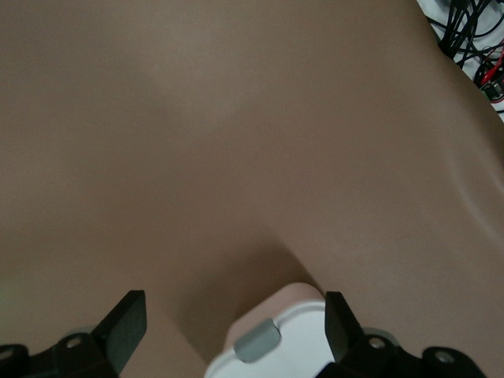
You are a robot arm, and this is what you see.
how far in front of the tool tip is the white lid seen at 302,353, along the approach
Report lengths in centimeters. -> around 23.4 centimetres
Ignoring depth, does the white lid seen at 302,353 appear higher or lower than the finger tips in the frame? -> lower
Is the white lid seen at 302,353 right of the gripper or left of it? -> right
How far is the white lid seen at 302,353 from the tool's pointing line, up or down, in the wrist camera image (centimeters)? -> 17.9 centimetres down
